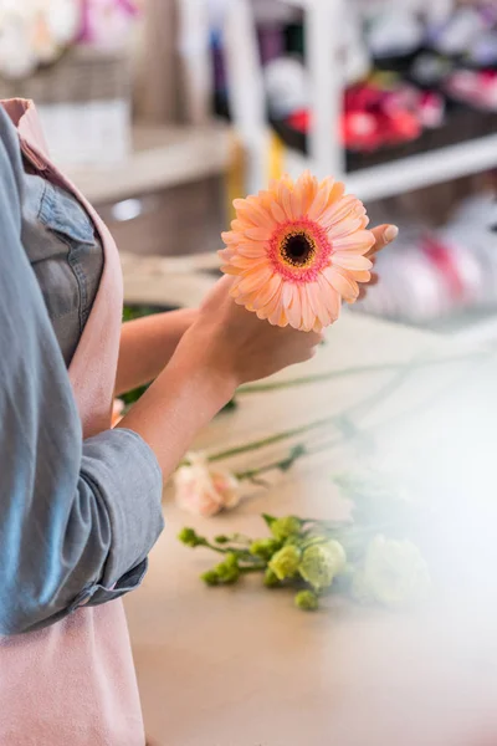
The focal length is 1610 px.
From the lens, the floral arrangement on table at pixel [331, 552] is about 2.06 m away.
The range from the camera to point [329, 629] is 2.01 m.
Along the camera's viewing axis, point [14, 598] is 1.63 m out.
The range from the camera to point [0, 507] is 1.58 m.
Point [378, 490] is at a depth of 2.19 m.
